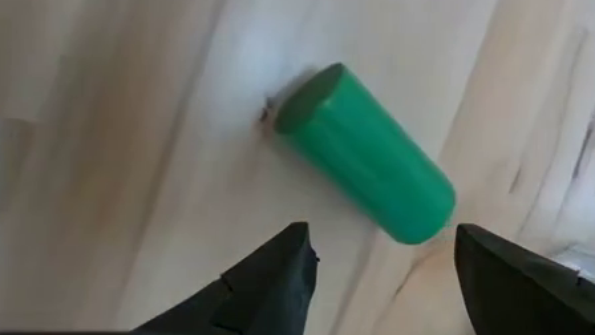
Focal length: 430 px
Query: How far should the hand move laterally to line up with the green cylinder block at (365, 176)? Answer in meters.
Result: left: 0.006
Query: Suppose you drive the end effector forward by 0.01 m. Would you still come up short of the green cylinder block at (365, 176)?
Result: Yep
